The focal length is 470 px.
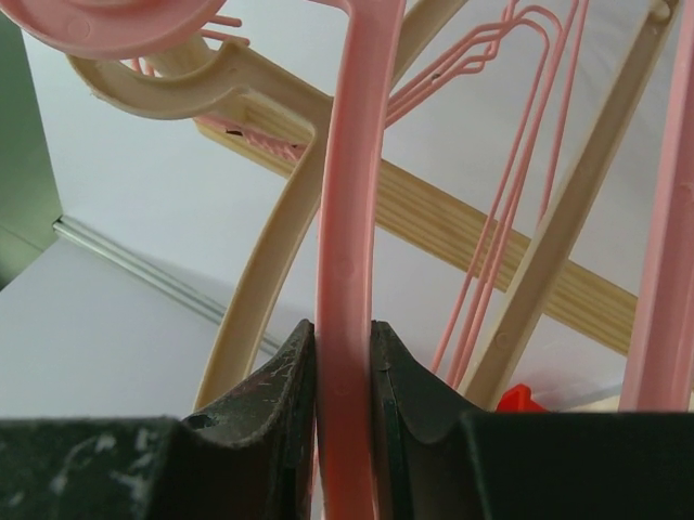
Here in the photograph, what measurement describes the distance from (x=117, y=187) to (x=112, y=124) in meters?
0.156

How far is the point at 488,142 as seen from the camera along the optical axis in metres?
0.479

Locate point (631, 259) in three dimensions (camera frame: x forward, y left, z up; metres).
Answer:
(0.503, -0.314, 0.001)

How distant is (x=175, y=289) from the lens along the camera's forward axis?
994 millimetres

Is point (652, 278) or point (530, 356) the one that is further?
point (530, 356)

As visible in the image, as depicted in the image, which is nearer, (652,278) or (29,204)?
(652,278)

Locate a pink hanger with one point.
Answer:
(349, 195)

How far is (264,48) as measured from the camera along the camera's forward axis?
50.4cm

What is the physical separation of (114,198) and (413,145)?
597 mm

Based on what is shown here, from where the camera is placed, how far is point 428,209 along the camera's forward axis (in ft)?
1.181

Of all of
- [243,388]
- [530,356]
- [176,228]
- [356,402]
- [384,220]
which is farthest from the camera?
[176,228]

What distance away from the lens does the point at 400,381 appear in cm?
9.2

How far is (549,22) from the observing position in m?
0.378

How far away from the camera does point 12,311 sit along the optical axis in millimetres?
895

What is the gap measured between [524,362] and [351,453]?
2.187 ft

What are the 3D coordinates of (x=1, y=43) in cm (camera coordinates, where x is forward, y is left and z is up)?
(109.4, 79.2, 49.6)

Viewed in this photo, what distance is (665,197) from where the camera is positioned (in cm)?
13.5

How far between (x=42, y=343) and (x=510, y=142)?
88.6 cm
